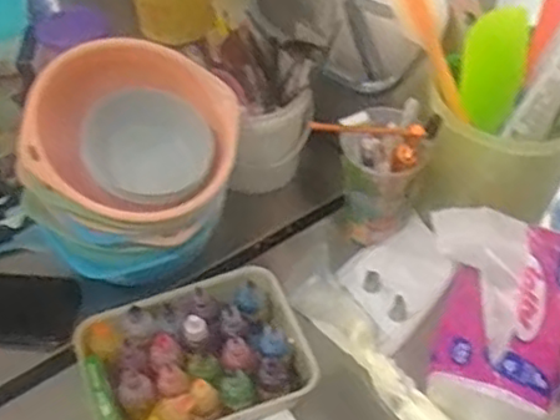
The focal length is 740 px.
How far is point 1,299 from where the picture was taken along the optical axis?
2.548 feet

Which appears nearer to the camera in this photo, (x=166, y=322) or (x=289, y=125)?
(x=166, y=322)

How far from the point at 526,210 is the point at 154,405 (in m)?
0.421

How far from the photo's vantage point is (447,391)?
0.666 meters

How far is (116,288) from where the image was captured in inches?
30.43

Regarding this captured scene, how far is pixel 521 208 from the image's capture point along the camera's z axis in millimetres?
764

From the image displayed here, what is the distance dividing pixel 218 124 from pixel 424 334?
0.955ft

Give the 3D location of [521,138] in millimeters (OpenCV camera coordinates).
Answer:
(217, -63, 672)

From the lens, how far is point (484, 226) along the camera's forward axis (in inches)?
27.22

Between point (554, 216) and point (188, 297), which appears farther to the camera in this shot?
point (554, 216)

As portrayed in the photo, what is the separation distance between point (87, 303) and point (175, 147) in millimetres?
190

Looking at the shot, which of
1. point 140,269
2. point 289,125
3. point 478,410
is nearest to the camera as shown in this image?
point 478,410

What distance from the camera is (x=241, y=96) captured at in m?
0.792

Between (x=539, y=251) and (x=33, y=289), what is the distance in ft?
1.685

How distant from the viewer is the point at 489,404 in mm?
656

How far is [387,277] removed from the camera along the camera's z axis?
0.764m

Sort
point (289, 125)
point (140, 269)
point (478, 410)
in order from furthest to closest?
point (289, 125)
point (140, 269)
point (478, 410)

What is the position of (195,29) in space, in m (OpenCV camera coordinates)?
(-0.117, -0.248, 1.040)

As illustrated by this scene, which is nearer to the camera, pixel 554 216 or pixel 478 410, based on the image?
pixel 478 410

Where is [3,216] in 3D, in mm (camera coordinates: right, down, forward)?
(-307, 7, 826)

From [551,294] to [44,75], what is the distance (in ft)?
1.648

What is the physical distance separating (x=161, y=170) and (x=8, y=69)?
36.5cm

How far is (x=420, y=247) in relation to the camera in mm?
825
